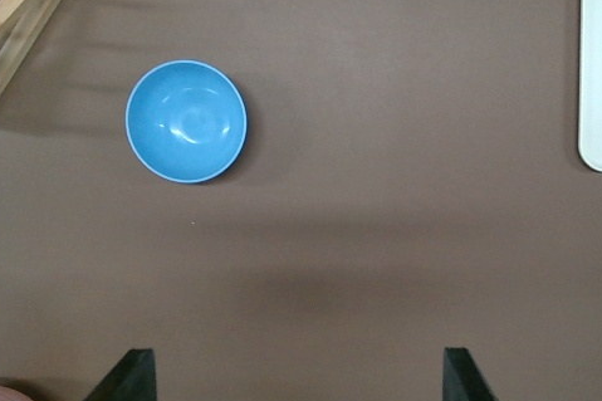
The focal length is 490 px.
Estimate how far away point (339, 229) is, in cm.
59.9
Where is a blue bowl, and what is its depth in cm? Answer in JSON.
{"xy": [186, 115], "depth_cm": 57.5}
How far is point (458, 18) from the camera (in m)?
0.571
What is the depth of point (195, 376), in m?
0.621
